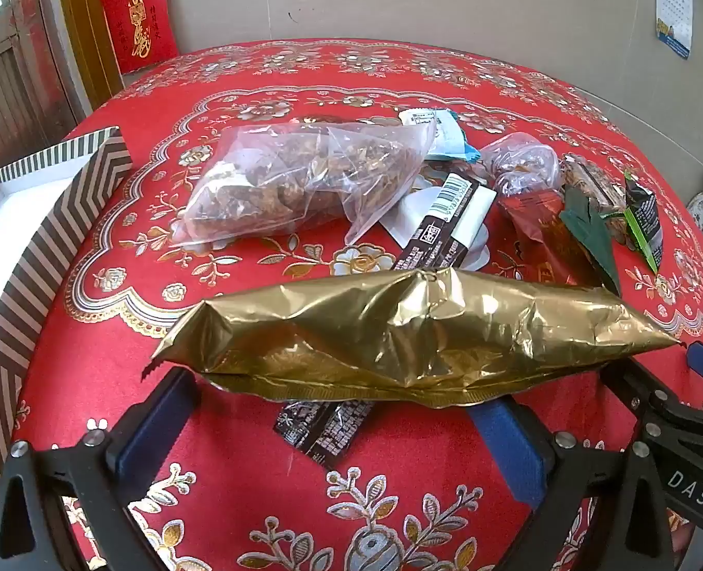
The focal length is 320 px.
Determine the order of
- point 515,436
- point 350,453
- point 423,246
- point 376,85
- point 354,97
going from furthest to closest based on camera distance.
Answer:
1. point 376,85
2. point 354,97
3. point 423,246
4. point 350,453
5. point 515,436

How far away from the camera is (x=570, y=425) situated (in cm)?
10.4

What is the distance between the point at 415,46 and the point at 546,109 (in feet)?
0.871

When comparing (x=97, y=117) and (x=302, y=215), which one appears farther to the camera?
(x=97, y=117)

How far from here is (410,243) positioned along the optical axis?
0.124 m

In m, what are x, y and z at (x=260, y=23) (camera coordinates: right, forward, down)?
(-0.160, 0.425, -0.491)

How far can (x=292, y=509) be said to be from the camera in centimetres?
8.6

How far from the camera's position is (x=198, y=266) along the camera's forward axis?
14.0cm

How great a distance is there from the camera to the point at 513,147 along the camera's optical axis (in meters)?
0.165

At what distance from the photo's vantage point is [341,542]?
8.0cm

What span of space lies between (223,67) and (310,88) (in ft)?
0.610

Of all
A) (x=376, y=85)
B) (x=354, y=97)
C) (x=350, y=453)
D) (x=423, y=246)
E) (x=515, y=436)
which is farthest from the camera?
(x=376, y=85)

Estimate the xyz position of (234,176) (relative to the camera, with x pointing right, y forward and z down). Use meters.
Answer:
(-0.050, 0.126, -0.048)

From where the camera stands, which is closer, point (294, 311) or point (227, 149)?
point (294, 311)

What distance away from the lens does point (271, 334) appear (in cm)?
7.9

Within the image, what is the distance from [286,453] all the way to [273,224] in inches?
3.71

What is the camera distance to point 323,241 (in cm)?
15.3

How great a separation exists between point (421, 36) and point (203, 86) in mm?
412

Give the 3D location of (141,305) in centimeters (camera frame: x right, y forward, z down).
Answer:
(-9.9, 12.6, 1.0)

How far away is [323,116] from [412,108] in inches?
2.93

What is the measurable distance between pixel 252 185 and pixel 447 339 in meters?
0.099

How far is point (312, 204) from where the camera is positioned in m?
0.133

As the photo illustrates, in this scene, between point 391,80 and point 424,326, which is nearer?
point 424,326
